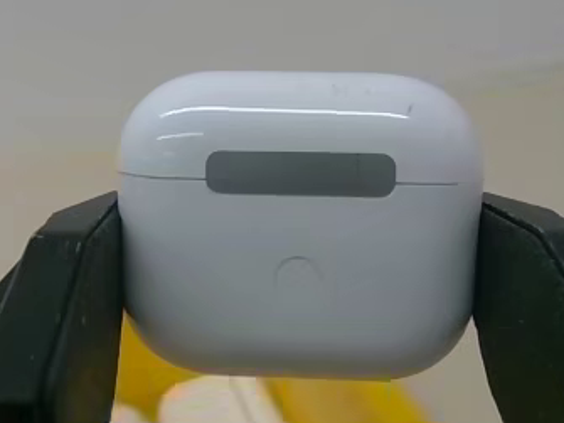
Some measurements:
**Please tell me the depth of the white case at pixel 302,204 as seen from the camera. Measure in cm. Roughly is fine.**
9 cm

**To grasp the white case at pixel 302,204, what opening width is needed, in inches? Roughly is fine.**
2 in

